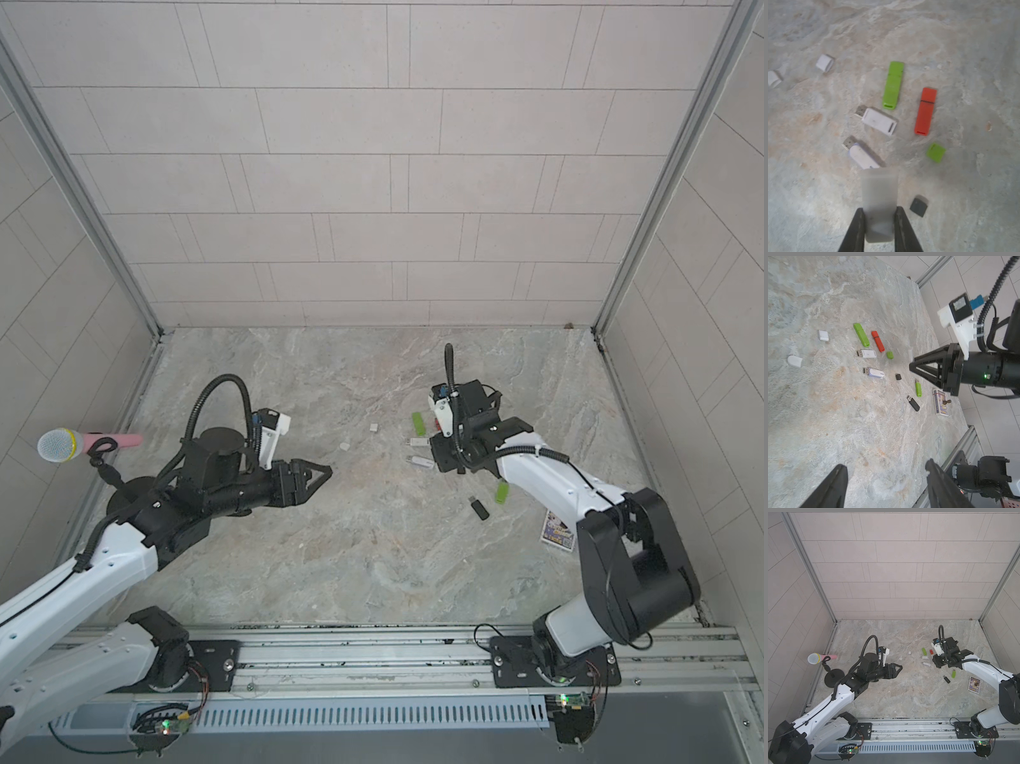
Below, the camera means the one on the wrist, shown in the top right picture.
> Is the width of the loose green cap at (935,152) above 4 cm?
No
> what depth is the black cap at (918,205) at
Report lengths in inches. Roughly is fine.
7 in
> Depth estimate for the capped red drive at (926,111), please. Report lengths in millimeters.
183 mm
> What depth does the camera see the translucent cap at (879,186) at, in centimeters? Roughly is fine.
8 cm
